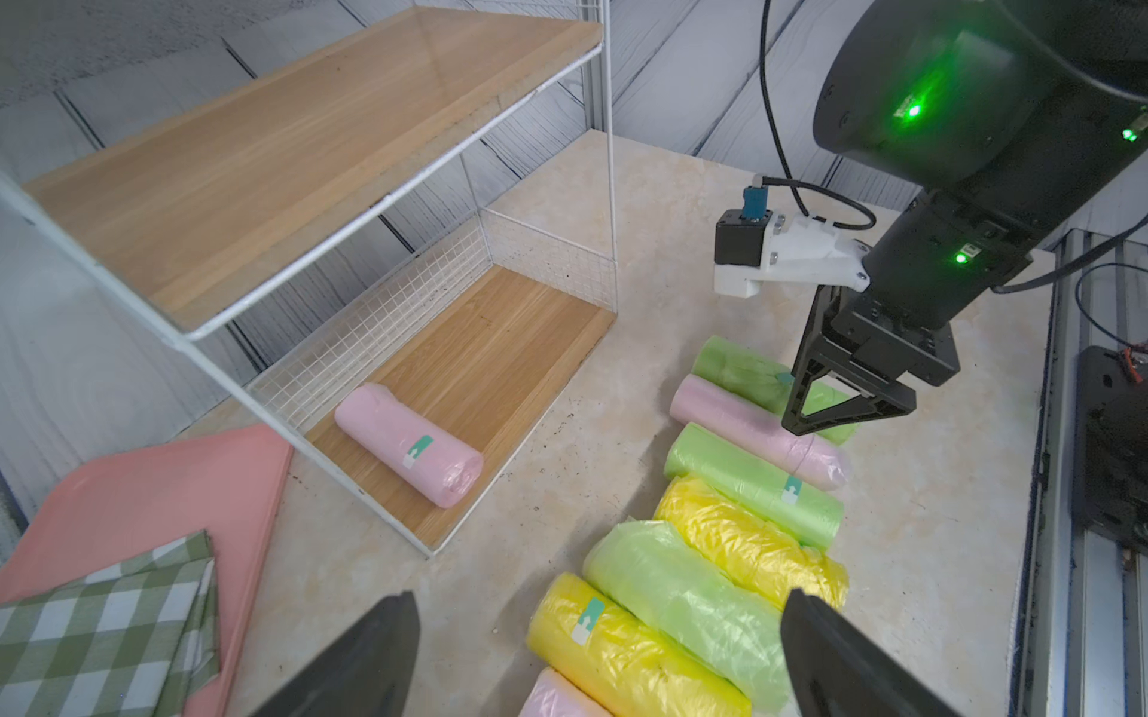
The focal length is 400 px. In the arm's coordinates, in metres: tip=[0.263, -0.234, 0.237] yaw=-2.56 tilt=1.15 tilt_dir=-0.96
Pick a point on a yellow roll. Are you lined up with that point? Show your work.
Yellow roll: at (620, 646)
Where the gripper would land, going straight down: (610, 678)
Gap right in the image ~ 0.007 m
Gap up in the image ~ 0.016 m
Image right, in the arm's axes = (cos(yaw), sin(yaw)) = (cos(-2.56), sin(-2.56)) = (-0.836, -0.549)
Image up, in the arm's axes = (-sin(yaw), cos(yaw)) = (0.549, -0.836)
Move = gap right * image right + gap up * image up = 0.007 * (-0.836, -0.549) + 0.016 * (0.549, -0.836) = (0.003, -0.017) m
Goal = tip + move = (0.263, -0.234) + (0.003, -0.017) = (0.266, -0.251) m
Length of the move = sqrt(0.003**2 + (-0.017)**2) = 0.017 m
Lined up (within 0.02 m)? 0.017 < 0.02, so yes
